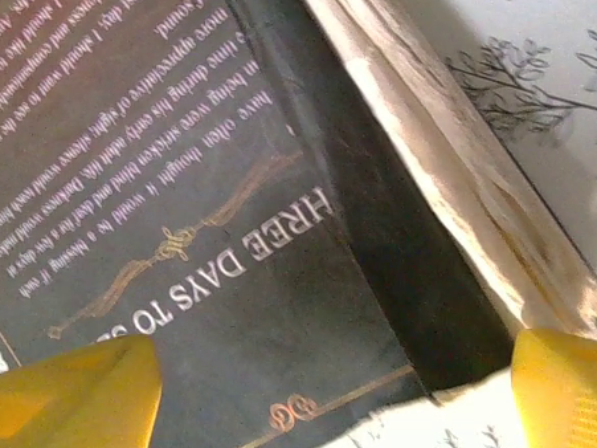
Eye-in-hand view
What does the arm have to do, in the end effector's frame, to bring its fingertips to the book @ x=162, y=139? left: 41mm; up: 24mm; forward: 44mm
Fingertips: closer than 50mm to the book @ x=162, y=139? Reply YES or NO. NO
